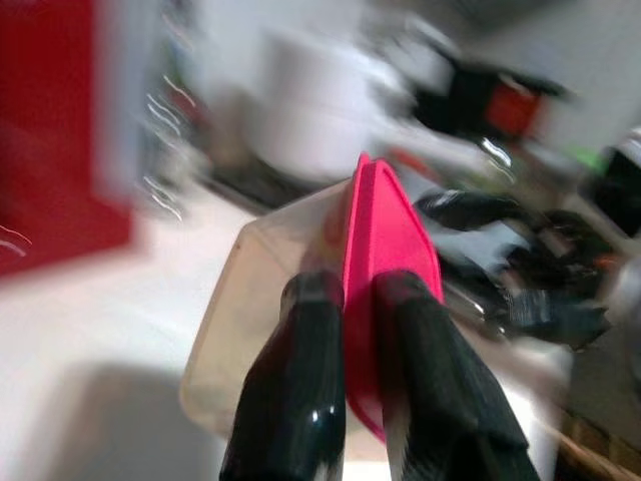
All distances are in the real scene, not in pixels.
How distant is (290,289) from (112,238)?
31.2 cm

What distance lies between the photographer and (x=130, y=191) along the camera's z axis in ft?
1.114

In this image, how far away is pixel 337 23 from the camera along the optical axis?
852mm

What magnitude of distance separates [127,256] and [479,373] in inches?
14.43

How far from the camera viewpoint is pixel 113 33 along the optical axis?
274 millimetres

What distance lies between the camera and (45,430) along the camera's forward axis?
21.6 cm

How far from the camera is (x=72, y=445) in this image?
0.213 meters

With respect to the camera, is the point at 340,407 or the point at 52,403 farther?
the point at 52,403

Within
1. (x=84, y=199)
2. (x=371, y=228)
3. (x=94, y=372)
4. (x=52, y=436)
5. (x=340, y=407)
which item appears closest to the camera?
(x=340, y=407)

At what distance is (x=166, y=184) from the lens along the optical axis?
483mm

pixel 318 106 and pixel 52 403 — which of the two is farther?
pixel 318 106

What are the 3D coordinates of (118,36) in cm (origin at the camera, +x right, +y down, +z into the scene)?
(-14.0, -14.1, 27.8)

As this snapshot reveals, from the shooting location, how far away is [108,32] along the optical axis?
0.271 metres

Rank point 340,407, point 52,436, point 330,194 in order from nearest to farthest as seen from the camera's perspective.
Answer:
point 340,407 → point 330,194 → point 52,436

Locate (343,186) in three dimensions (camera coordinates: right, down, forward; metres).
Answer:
(0.007, -0.019, 0.145)

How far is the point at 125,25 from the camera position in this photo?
0.914ft

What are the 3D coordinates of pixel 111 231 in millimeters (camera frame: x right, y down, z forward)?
(-177, -8, 340)

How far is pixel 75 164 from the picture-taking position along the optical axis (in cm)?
29.2

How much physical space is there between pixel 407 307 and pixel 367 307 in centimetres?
1.8

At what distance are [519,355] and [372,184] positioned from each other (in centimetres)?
30.4

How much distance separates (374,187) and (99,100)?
0.249 m

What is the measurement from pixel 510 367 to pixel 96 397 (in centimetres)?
31.6
